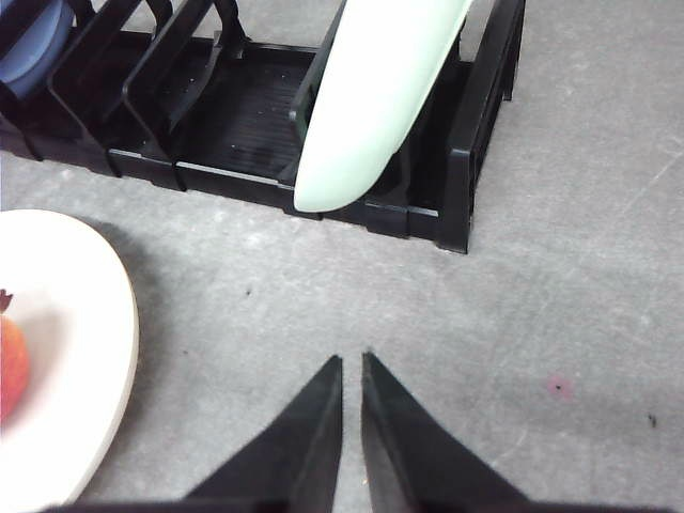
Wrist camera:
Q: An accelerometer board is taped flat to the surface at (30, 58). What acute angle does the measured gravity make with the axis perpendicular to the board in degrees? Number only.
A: 86
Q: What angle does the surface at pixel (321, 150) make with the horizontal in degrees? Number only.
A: 89
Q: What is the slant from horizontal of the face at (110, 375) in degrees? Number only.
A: 29
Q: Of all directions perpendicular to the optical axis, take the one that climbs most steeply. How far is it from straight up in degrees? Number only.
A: 60
